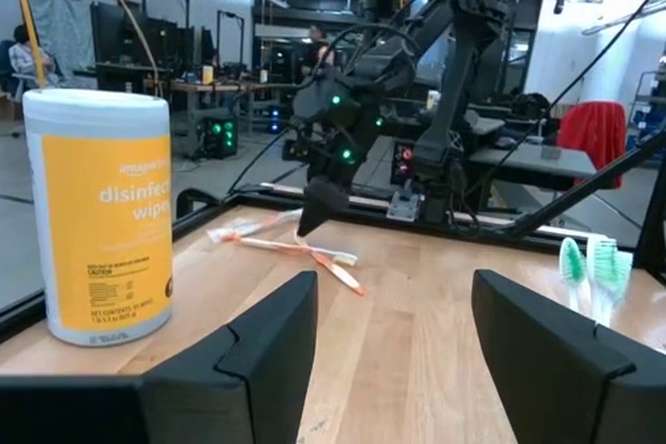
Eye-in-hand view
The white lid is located thirty-one centimetres from the end effector's fingertips.
